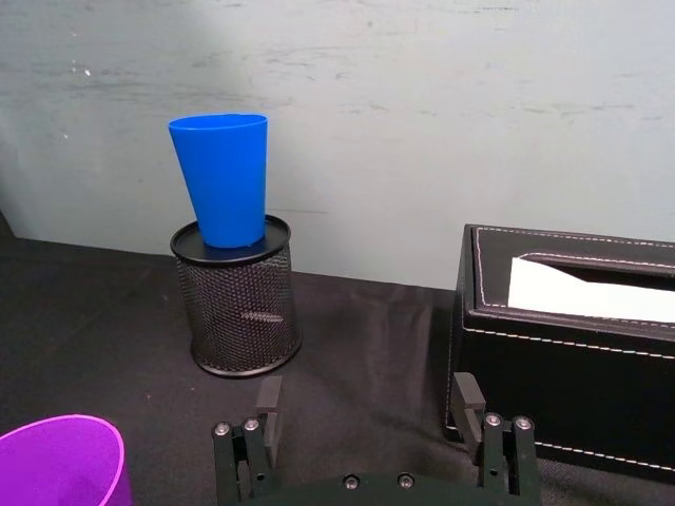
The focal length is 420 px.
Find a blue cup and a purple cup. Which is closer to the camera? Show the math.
Blue cup: at (222, 148), depth ~ 24.6 cm
Purple cup: at (59, 461), depth ~ 17.2 cm
Comparison: 17.2 < 24.6
Closer to the camera: purple cup
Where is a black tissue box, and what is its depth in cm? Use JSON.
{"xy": [592, 378], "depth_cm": 20.9}
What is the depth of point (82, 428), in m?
0.166
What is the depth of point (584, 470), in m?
0.234
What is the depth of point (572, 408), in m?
0.221
